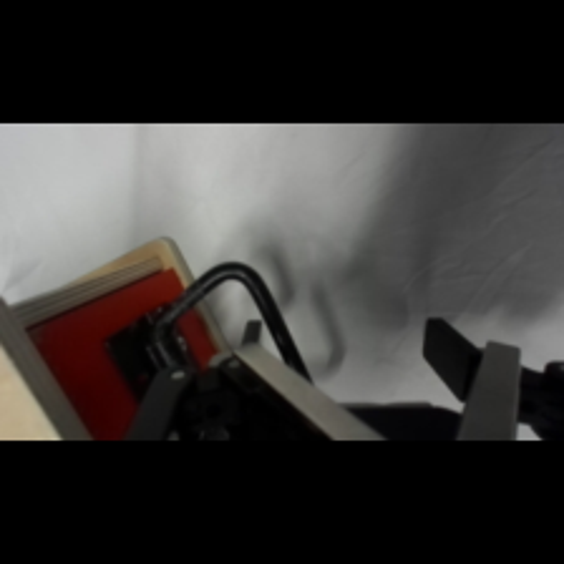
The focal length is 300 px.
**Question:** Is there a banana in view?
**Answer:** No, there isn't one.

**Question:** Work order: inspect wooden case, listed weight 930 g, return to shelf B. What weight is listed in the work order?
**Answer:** 930 g

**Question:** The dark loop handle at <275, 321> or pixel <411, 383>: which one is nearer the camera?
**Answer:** the dark loop handle at <275, 321>

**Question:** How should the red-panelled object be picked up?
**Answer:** Grip it firmly by the curved black bar and lift slowly, in case it is heavy.

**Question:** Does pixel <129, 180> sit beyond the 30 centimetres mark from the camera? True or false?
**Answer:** false

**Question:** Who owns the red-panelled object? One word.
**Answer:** Unknown

